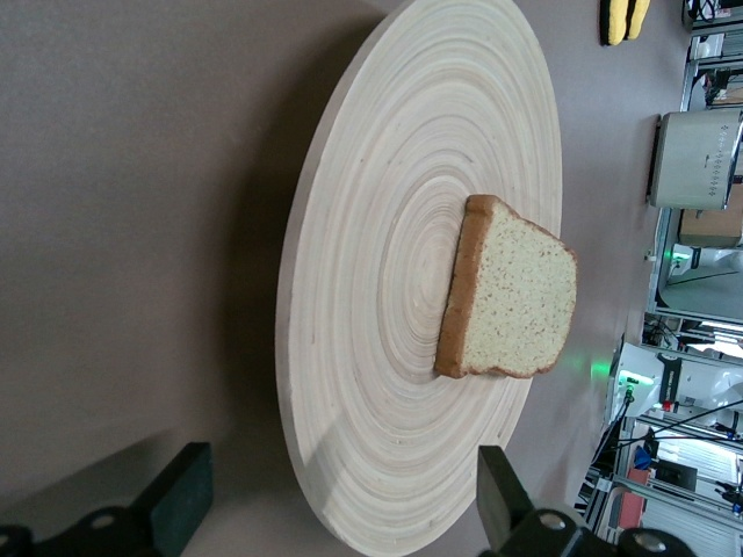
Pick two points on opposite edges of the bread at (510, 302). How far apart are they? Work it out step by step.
Physical size ≈ 10.5 cm
Edges: (496, 372), (527, 220)
Apparent size = √((527 − 496)² + (372 − 220)²) = 155 px
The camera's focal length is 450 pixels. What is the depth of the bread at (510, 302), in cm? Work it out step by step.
Depth = focal length × physical size / apparent size = 450 × 10.5 / 155 = 30.5 cm
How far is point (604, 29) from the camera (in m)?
0.56
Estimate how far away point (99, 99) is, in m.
0.12
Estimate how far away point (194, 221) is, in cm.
15.4
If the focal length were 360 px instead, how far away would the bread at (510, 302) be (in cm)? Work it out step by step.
Depth = focal length × physical size / apparent size = 360 × 10.5 / 155 = 24.4 cm
